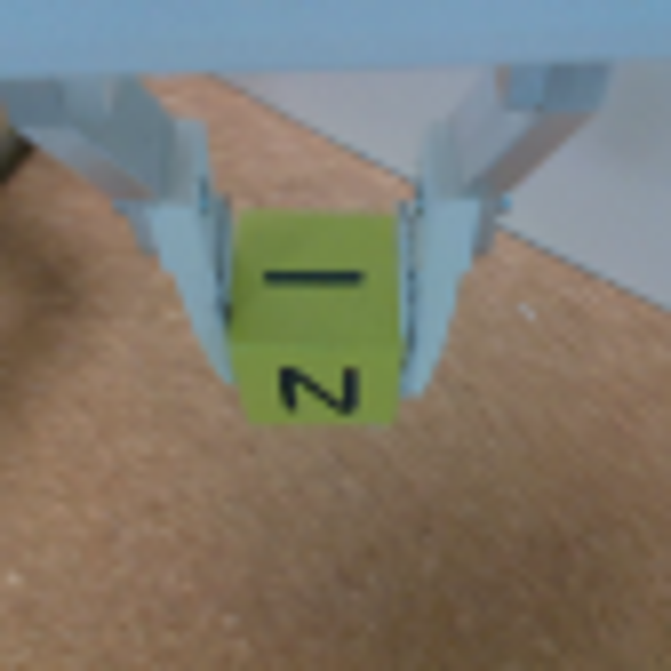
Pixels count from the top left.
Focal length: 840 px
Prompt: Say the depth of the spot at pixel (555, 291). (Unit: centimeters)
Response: 44.4 cm

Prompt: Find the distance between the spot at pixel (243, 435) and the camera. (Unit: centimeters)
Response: 40.5 cm

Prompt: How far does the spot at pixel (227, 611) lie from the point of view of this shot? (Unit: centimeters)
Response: 37.7 cm

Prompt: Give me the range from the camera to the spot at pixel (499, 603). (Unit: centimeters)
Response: 38.4 cm

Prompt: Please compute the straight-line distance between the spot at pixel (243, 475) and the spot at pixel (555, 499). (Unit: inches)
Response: 5.9 in

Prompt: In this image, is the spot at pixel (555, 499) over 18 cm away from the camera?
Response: Yes

